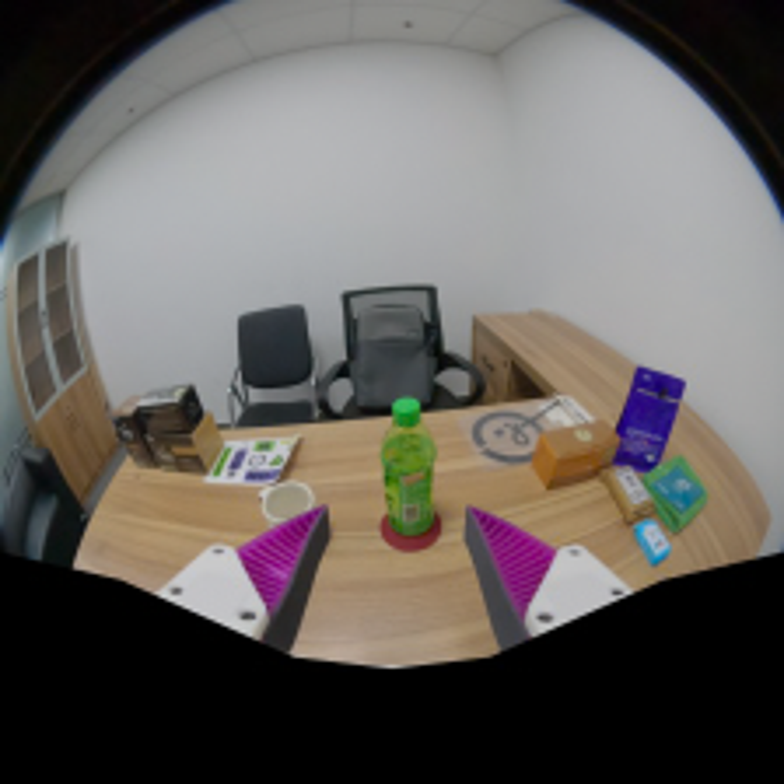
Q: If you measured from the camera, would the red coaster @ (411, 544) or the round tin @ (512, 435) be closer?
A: The red coaster.
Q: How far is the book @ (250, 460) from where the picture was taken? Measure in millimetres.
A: Roughly 547 mm.
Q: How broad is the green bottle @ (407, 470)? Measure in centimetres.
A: Roughly 5.3 cm.
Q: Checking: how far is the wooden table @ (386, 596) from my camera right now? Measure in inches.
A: Roughly 12.2 in.
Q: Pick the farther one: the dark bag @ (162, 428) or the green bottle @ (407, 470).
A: The dark bag.
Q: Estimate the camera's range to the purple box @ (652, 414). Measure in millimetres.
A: Roughly 396 mm.
